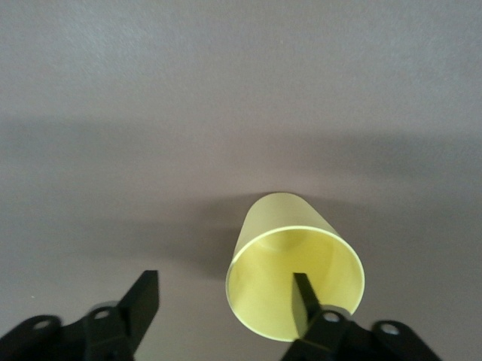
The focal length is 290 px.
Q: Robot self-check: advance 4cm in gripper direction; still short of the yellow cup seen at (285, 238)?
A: yes
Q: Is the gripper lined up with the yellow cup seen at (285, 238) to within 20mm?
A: no
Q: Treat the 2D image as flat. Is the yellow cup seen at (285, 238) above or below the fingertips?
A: above
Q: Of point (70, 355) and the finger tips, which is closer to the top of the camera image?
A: the finger tips
